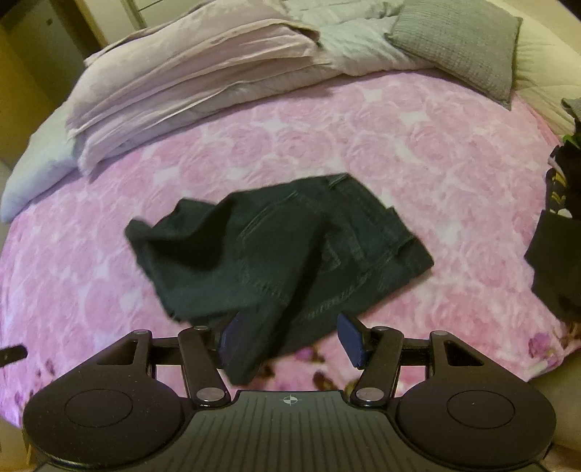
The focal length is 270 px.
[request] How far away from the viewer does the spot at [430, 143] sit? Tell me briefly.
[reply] 508mm, roughly.
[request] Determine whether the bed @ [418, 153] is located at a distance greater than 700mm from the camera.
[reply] No.
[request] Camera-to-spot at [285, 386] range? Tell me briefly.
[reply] 372mm, roughly.
